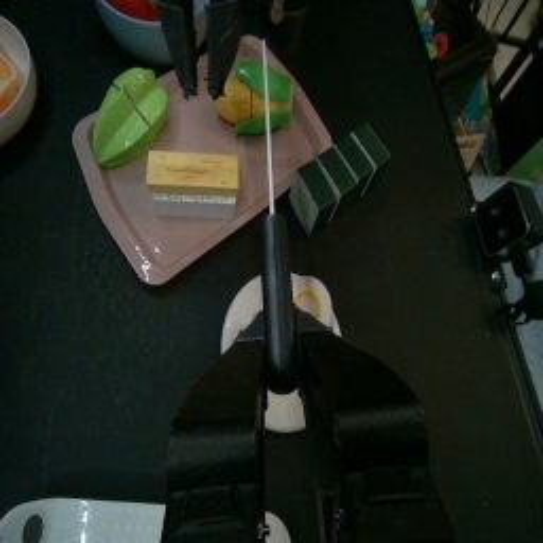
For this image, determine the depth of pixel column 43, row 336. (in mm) Around 249 mm.
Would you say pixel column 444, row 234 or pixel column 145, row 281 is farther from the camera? Pixel column 444, row 234, by depth.
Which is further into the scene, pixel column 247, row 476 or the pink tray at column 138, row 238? It would be the pink tray at column 138, row 238.
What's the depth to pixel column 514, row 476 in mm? It's about 279 mm away.
